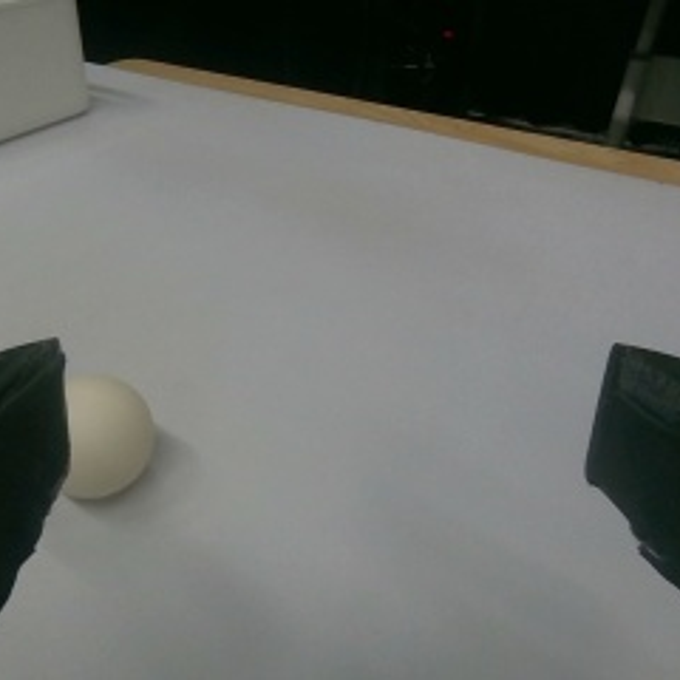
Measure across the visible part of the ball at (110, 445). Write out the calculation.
True size ≈ 3.7 cm
Edges: (109, 498), (112, 379)
Size in the image = √((112 - 109)² + (498 - 379)²) = 119 px
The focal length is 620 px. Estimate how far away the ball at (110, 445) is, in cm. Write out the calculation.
Distance from the camera = focal length × true size / size in the image = 620 × 3.7 / 119 = 19.3 cm
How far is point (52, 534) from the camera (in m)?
0.199
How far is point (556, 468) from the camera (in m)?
0.214
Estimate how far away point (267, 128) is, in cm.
48.6
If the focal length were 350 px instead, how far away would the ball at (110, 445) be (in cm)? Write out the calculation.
Distance from the camera = focal length × true size / size in the image = 350 × 3.7 / 119 = 10.9 cm
